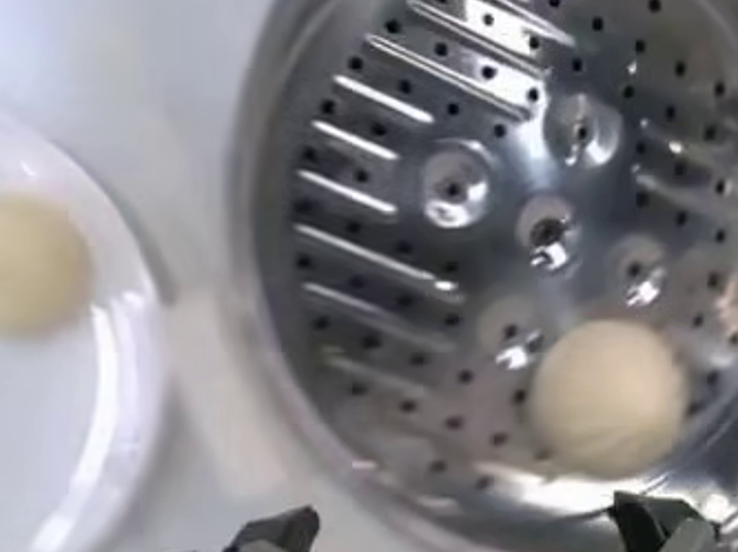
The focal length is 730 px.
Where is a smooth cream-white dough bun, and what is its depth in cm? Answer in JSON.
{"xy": [608, 395], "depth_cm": 32.8}
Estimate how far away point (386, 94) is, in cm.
33.5
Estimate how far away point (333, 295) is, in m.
0.338
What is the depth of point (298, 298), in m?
0.334
